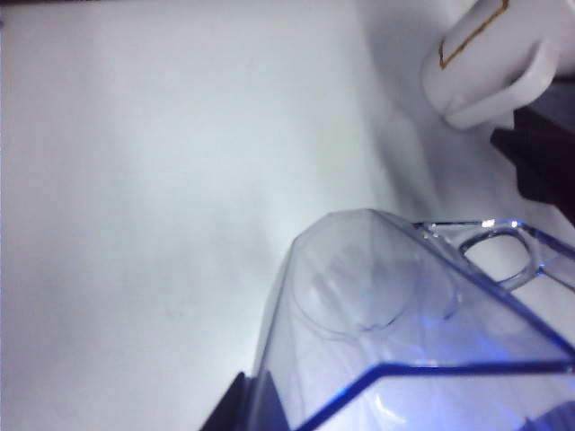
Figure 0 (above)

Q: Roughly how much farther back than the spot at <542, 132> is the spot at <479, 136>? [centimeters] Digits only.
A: 11.7
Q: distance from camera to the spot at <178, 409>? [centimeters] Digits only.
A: 22.3
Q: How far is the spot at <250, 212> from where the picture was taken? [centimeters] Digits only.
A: 25.7
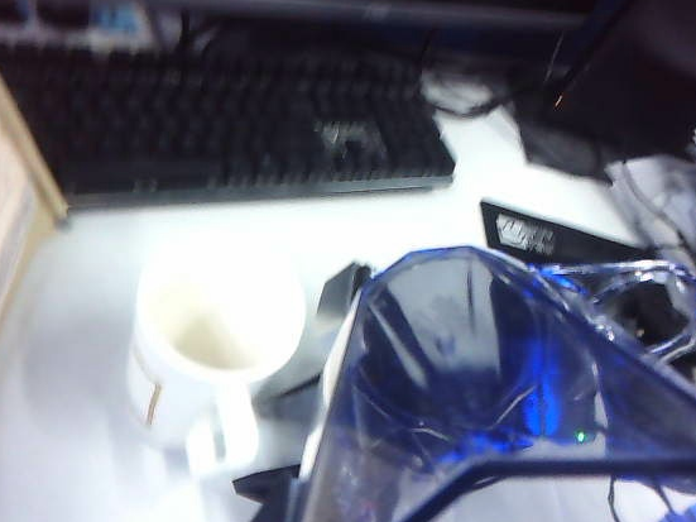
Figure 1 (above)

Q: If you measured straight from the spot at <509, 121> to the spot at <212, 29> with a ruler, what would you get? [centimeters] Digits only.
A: 39.4
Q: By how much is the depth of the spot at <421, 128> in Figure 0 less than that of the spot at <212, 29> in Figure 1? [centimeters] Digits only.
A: 25.2
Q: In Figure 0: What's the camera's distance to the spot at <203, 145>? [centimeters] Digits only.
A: 25.6
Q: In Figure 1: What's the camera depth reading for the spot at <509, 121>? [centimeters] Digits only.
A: 75.0
